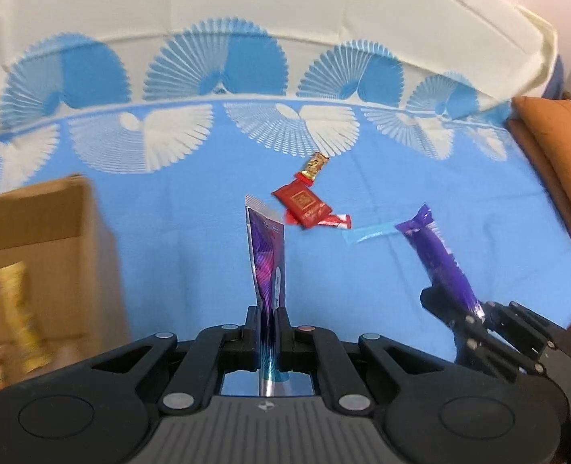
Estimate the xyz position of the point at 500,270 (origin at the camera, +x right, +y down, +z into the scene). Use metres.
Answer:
(0.418, 0.070, 0.467)

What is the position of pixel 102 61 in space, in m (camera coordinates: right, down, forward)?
(-0.299, -0.291, 0.372)

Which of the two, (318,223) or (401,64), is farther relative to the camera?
(401,64)

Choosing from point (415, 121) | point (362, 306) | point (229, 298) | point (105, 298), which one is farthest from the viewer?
point (415, 121)

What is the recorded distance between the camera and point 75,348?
0.807ft

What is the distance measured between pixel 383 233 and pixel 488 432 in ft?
1.394

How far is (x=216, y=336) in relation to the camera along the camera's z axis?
0.094m

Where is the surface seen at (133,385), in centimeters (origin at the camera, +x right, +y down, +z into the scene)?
(-3.6, 3.7, 5.8)

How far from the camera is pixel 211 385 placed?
0.213ft

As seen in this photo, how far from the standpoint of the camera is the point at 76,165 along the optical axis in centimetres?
39.7

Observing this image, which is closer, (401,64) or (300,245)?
(300,245)

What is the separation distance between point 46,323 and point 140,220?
190 millimetres

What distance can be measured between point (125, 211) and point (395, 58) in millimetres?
614

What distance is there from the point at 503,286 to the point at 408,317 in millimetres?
246

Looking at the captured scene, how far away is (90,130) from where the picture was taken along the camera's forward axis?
428 mm

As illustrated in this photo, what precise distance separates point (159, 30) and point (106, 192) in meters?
0.280

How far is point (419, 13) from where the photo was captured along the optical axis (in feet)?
1.555

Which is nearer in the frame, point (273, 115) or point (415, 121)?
point (273, 115)

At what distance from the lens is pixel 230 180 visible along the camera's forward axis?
1.446 ft

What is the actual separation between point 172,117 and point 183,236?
24.2 cm

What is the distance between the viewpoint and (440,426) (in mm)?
46

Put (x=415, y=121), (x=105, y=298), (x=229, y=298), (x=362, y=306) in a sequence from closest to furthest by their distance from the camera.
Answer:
(x=105, y=298) < (x=229, y=298) < (x=362, y=306) < (x=415, y=121)

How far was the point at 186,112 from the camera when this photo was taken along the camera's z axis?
1.606 feet
